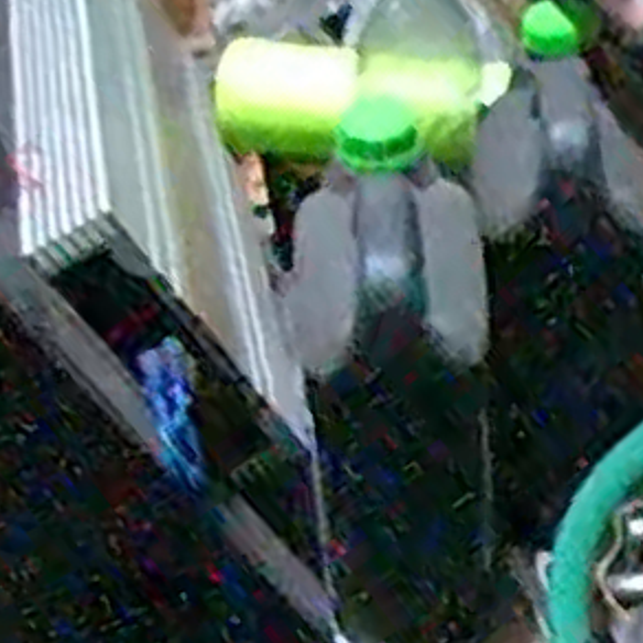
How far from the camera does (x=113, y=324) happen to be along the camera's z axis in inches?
31.23

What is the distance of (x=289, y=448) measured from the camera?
908 millimetres

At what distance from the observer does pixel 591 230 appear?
887 millimetres

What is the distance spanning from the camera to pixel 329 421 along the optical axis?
0.907 metres

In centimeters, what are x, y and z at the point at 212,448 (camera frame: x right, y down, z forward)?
(-7.1, 8.2, 89.0)

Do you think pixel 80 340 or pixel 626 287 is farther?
pixel 626 287

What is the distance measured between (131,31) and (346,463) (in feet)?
1.043

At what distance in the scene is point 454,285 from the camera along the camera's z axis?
2.857 feet

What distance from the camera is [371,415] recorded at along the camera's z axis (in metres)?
0.914

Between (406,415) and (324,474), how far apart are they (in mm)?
70

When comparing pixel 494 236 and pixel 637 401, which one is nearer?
pixel 494 236

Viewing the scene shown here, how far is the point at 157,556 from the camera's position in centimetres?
94.8

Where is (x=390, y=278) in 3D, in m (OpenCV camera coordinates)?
(0.042, -0.026, 0.847)

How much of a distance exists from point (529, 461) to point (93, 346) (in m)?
0.328

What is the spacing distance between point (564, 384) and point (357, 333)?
6.47 inches

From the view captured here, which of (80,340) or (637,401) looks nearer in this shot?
(80,340)

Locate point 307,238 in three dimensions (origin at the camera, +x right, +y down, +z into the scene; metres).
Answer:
(-0.009, -0.051, 0.874)

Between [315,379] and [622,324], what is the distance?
0.704 ft

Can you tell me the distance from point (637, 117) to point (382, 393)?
233mm

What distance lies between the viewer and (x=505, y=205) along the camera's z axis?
849 mm

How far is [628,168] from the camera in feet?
2.863
